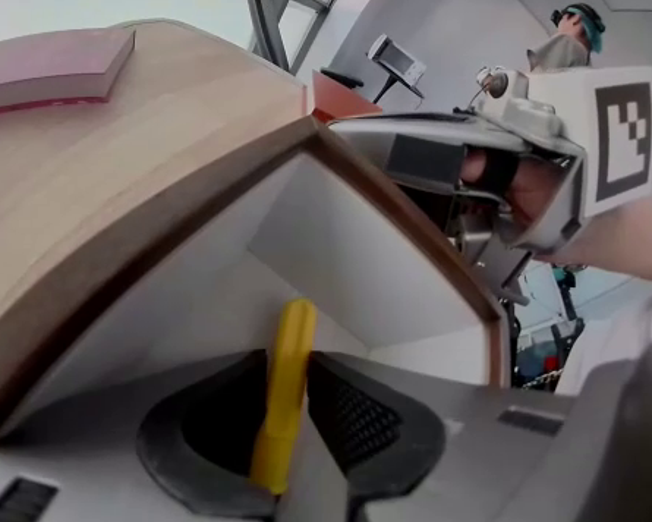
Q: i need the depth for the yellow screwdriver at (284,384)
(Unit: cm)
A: 10.1
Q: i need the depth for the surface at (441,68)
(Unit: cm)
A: 159.5
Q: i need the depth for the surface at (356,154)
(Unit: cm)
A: 7.3
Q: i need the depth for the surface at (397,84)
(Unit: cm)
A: 185.1
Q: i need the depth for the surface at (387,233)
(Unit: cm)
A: 8.5
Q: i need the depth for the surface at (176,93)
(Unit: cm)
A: 16.1
